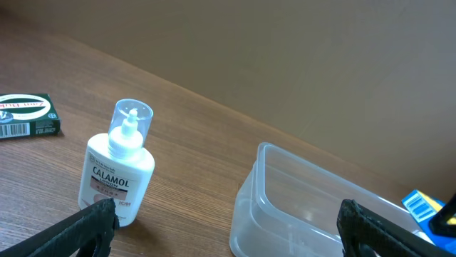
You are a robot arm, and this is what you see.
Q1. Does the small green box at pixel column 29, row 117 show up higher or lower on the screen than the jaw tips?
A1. Higher

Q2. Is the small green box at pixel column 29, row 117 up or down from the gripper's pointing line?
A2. Down

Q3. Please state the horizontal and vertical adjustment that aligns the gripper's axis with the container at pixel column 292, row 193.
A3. 0.101 meters right / 0.181 meters down

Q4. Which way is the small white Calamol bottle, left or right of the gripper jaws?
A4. Left

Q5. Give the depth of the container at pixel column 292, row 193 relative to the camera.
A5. 0.366 meters

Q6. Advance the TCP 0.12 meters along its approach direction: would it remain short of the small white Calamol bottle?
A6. No

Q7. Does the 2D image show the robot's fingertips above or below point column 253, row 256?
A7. Above

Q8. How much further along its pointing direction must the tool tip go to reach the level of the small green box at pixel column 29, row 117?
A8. 0.183 meters

